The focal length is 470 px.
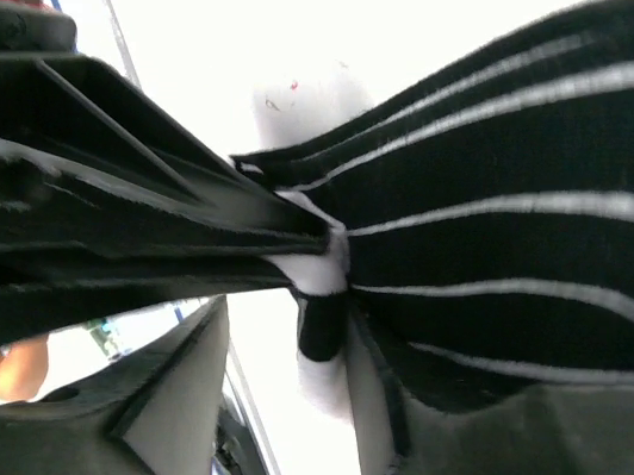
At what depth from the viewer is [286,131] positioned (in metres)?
0.145

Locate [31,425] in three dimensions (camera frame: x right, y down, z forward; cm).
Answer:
(-2.7, 1.8, 4.3)

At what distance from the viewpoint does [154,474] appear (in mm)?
76

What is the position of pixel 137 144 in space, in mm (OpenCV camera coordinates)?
(-41, -21, 107)

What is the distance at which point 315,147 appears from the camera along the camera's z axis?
0.435 ft

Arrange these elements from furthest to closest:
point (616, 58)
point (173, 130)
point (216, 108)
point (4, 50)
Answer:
1. point (216, 108)
2. point (173, 130)
3. point (4, 50)
4. point (616, 58)

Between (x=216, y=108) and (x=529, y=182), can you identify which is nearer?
(x=529, y=182)

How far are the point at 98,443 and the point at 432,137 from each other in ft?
0.264

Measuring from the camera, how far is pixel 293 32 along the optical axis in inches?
4.93

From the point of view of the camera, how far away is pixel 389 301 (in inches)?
4.89

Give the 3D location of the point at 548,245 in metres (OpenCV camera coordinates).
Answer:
(0.041, 0.002, 0.084)

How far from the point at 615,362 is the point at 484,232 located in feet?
0.105

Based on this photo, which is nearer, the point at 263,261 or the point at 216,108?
the point at 263,261

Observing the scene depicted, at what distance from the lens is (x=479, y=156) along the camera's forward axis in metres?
0.090

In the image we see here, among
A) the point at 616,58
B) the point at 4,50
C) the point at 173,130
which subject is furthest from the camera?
the point at 173,130

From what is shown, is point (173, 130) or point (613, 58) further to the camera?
point (173, 130)

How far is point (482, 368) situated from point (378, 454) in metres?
0.034

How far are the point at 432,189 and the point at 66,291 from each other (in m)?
0.077

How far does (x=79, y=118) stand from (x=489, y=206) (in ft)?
0.294

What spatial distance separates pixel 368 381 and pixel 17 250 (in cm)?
7.1

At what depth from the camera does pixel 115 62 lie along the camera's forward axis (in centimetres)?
24.0

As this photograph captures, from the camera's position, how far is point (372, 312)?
0.130 meters

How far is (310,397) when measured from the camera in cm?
13.9
